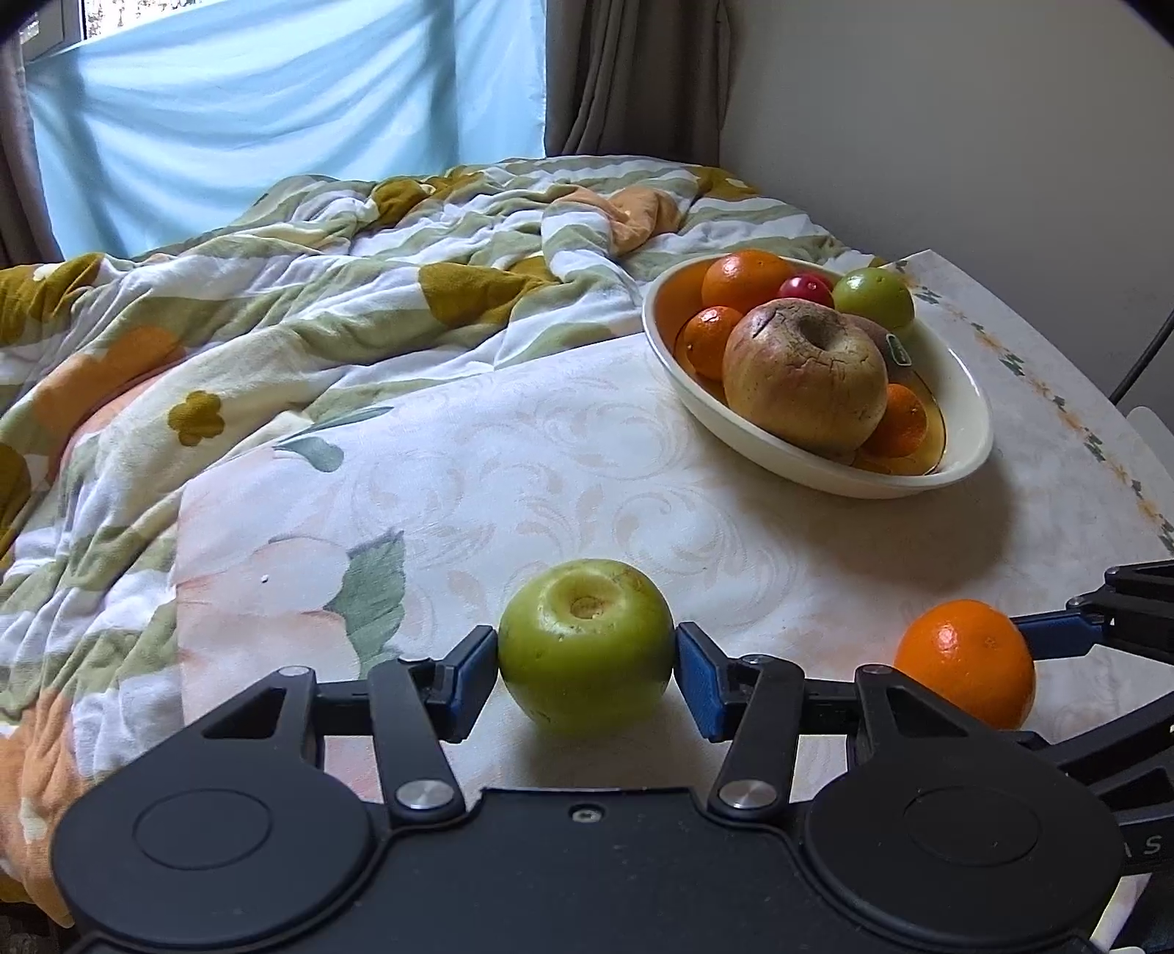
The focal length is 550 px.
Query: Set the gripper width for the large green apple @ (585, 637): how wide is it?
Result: 46 mm
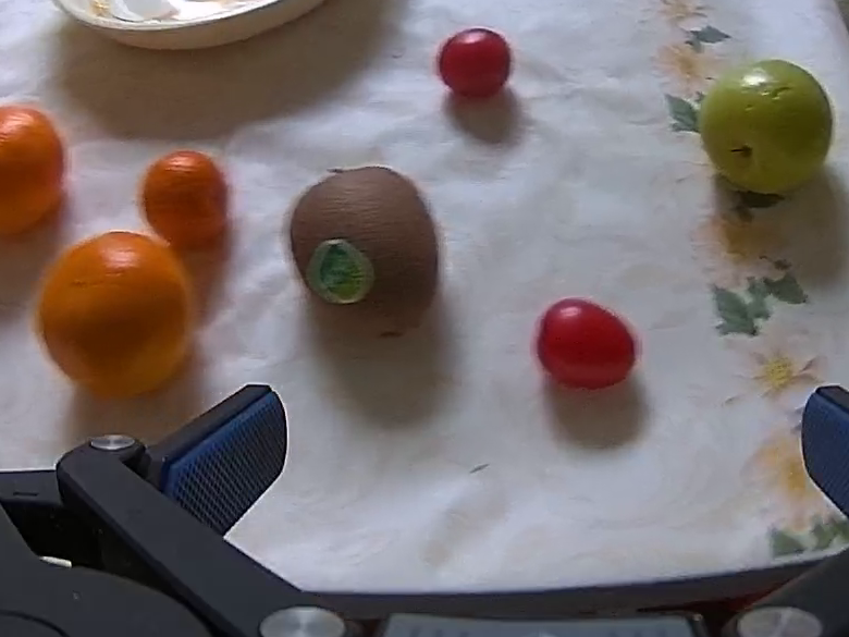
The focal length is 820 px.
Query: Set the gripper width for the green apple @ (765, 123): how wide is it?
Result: 53 mm
